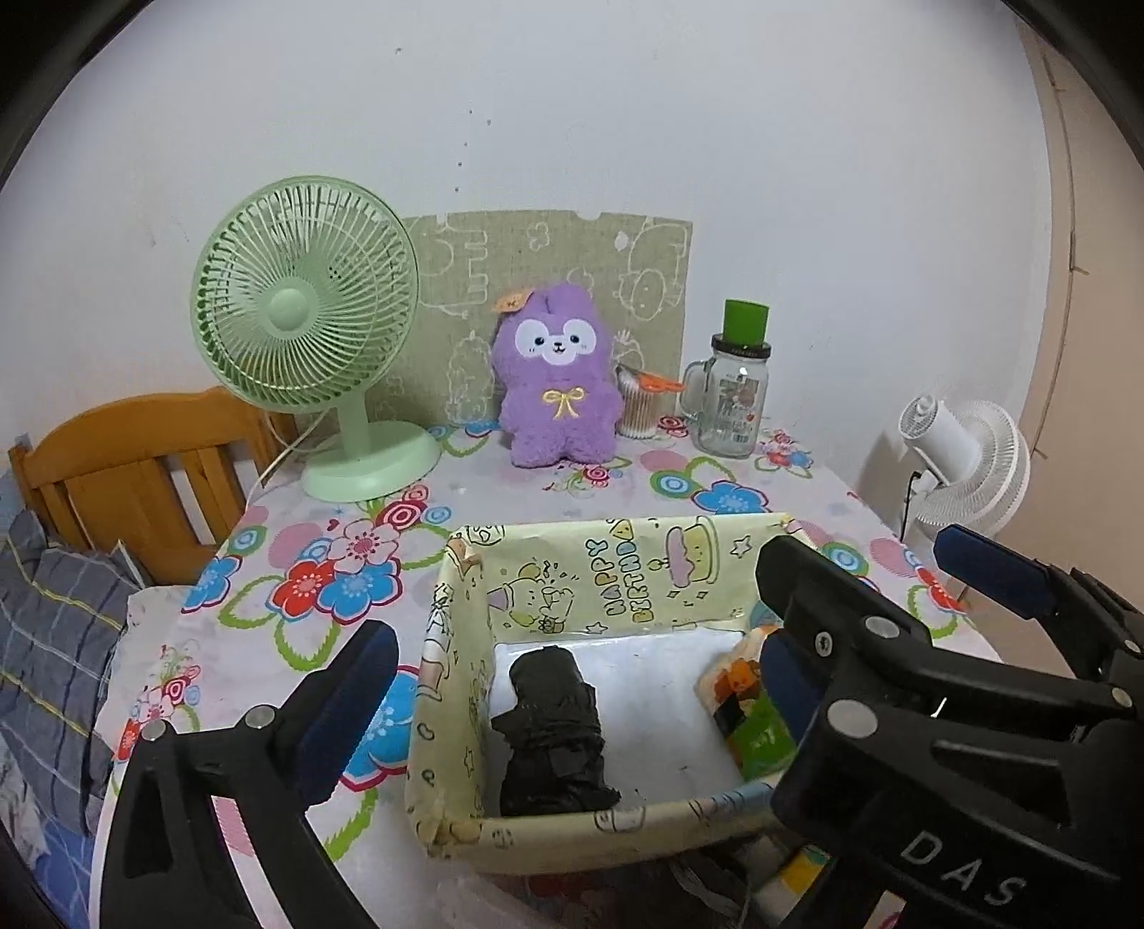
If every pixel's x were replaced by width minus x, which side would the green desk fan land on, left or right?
Right

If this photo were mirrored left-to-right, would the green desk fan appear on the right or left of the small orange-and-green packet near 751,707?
Right

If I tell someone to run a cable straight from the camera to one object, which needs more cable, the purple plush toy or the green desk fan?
The purple plush toy

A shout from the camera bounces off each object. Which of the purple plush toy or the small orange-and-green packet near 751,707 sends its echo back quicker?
The small orange-and-green packet

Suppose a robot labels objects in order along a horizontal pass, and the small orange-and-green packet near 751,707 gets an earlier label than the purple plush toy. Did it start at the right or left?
Right

